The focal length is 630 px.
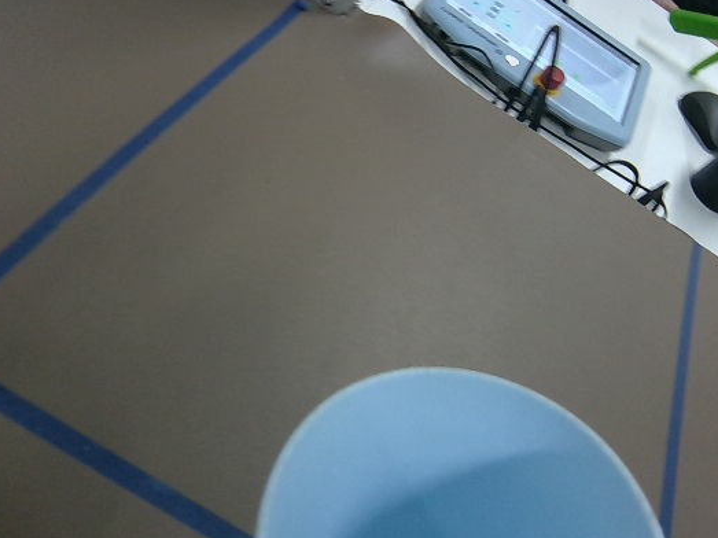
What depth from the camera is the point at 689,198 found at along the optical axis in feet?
2.505

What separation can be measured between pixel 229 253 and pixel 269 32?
0.208m

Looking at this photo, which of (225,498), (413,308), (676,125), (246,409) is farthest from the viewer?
(676,125)

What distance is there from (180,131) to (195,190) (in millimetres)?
47

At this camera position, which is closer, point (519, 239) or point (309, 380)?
point (309, 380)

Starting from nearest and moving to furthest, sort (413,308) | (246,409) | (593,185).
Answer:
(246,409)
(413,308)
(593,185)

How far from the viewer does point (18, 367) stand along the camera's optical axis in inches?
11.76

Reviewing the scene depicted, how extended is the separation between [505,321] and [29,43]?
13.91 inches

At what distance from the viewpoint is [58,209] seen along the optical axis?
34.6 centimetres

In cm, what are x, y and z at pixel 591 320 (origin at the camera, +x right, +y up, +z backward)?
(16.6, -3.7, -44.9)

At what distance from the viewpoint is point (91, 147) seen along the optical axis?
0.375 meters

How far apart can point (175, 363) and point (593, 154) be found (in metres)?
0.576

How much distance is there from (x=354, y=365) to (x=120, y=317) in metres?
0.128

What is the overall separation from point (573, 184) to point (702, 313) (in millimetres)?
145

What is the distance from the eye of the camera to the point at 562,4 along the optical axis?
847 millimetres

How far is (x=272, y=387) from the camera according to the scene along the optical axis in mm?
337

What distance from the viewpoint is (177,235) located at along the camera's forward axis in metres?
0.365

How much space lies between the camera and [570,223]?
0.498 meters

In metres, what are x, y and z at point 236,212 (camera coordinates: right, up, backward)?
(-0.074, 0.035, -0.387)

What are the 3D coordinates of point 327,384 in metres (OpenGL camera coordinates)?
(-0.017, -0.063, -0.350)

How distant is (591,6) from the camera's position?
941 millimetres

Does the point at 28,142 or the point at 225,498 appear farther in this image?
the point at 28,142

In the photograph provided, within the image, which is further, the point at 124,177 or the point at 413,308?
the point at 413,308
